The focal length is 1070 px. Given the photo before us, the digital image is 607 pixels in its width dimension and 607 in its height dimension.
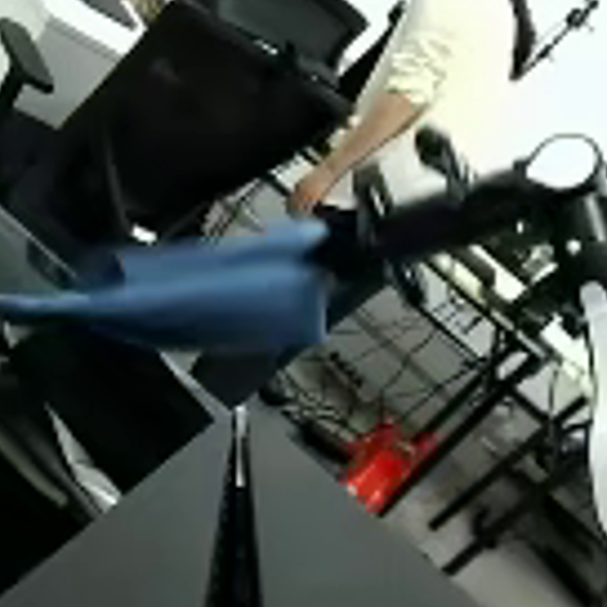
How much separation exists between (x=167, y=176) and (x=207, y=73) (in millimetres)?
248

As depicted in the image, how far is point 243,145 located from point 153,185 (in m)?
0.184

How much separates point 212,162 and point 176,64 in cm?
25.5

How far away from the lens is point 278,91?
189.1cm

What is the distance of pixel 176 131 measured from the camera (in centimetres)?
190.5

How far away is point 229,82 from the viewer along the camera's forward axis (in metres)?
1.848

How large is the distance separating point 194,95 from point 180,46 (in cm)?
11.4

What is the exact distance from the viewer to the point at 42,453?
0.974 metres

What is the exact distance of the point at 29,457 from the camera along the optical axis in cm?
95.6

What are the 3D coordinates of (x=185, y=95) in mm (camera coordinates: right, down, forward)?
(-205, -360, 1846)

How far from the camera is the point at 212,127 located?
192.0 centimetres

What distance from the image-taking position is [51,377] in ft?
3.353

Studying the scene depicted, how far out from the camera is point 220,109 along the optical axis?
1893 mm

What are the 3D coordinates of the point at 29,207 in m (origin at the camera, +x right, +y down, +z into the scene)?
(-0.495, -0.173, 1.909)

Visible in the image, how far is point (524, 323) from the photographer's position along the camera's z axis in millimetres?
2447

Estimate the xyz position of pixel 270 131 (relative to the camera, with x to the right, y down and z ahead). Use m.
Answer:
(-0.062, -0.316, 1.966)
